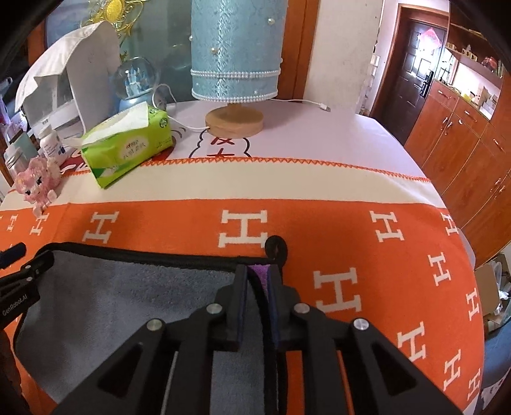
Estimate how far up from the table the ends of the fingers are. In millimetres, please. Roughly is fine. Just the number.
34

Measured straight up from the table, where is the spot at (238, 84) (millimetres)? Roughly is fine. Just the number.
91

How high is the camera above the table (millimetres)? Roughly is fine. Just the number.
160

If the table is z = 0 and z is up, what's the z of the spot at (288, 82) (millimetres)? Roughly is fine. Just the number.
47

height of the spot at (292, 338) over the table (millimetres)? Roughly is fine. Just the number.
78

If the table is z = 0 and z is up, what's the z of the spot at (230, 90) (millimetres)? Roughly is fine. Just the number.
82

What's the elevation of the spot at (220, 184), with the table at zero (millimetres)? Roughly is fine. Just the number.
0

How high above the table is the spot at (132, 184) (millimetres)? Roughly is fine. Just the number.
0

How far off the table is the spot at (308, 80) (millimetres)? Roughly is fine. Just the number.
60

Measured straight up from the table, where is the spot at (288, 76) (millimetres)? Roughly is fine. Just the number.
63

